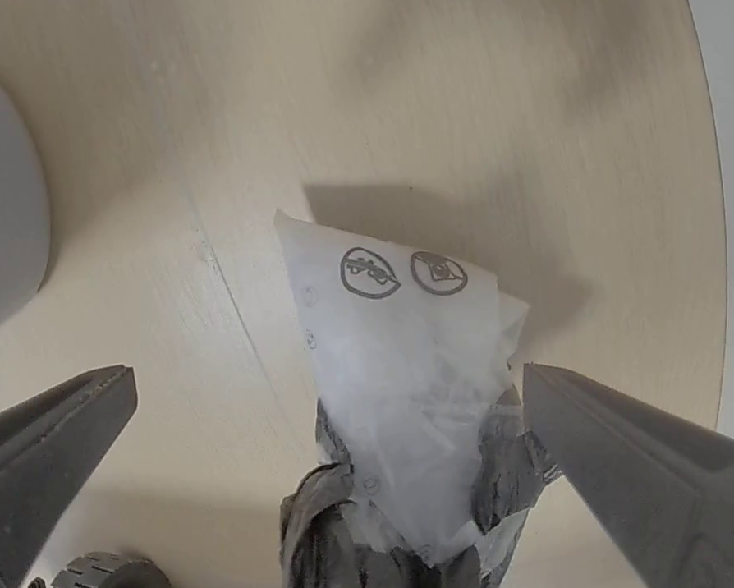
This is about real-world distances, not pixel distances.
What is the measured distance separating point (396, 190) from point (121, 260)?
16.0 cm

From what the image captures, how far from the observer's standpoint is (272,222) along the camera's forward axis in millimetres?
205

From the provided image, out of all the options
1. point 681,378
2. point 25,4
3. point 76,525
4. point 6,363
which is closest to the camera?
point 25,4

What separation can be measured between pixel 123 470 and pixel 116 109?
279mm

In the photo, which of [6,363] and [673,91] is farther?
[6,363]

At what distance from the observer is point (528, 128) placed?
0.176 m

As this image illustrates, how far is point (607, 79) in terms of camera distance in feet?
0.537

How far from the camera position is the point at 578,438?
81 millimetres

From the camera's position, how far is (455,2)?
0.152 m

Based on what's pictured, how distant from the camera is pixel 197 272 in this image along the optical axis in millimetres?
221

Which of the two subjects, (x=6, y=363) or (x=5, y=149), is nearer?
(x=5, y=149)

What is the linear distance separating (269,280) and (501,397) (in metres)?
0.125

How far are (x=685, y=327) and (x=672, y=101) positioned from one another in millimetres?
127

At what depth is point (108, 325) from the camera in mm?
245

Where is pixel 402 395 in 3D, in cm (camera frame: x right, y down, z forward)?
(1.3, 3.6, 15.5)

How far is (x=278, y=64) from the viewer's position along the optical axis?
169mm

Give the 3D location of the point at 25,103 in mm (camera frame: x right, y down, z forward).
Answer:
(-199, -98, 182)

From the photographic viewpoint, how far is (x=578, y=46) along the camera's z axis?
0.158 metres

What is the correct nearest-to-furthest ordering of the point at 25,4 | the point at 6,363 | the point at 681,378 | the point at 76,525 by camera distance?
1. the point at 25,4
2. the point at 681,378
3. the point at 6,363
4. the point at 76,525

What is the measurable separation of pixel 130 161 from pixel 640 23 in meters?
0.262

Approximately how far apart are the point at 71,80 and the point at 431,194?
0.659ft

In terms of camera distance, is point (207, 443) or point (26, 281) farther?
point (207, 443)

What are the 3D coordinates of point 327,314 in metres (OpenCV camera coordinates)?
(-0.015, 0.008, 0.166)
